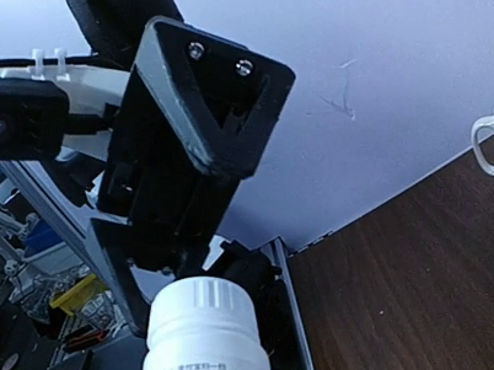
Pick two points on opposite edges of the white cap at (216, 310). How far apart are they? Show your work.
Real size ≈ 2.7 cm
Opposite edges: (149, 314), (254, 308)
Size in pixels = √((254 − 149)² + (314 − 308)²) = 105 px
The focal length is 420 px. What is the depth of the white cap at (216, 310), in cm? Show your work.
Distance from the camera = focal length × real size / size in pixels = 420 × 2.7 / 105 = 10.8 cm
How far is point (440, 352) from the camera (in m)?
0.38
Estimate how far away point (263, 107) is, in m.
0.15
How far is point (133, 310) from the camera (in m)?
0.16
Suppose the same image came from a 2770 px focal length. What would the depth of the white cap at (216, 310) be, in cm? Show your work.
Distance from the camera = focal length × real size / size in pixels = 2770 × 2.7 / 105 = 71.2 cm
